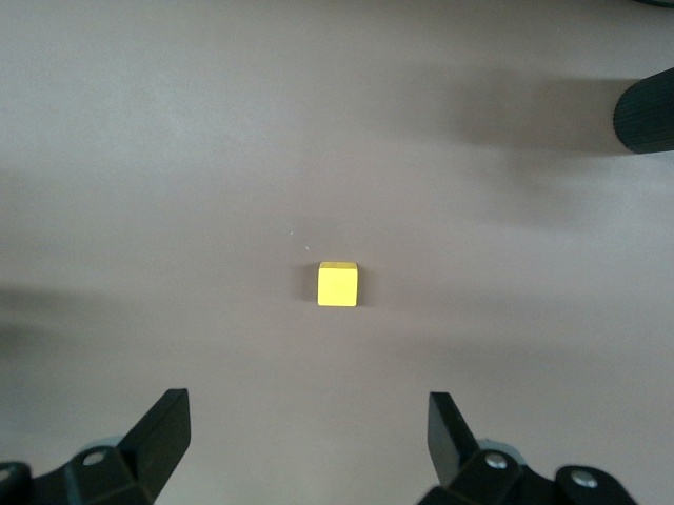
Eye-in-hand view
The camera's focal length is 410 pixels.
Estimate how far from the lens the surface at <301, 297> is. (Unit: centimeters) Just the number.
57.9
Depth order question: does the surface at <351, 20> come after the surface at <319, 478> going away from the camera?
No.
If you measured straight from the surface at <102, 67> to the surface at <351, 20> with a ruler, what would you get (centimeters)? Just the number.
33.2
